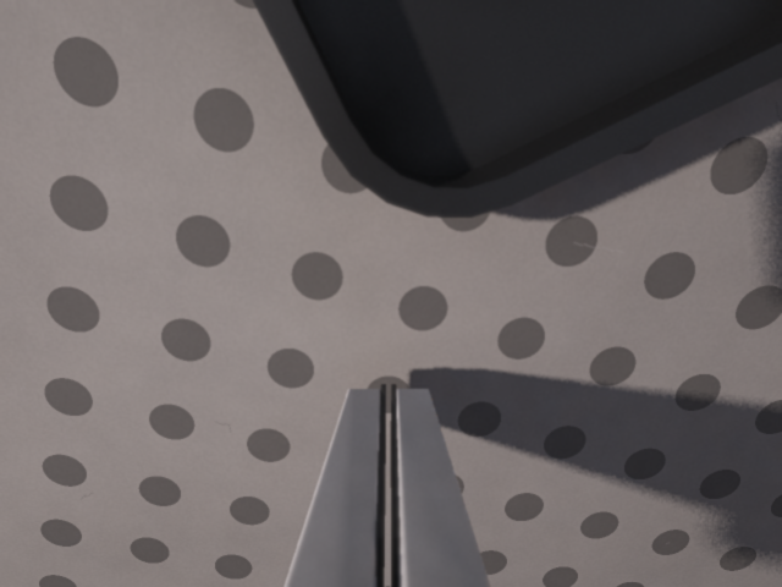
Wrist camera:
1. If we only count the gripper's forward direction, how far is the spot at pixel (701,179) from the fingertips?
Approximately 0.012 meters
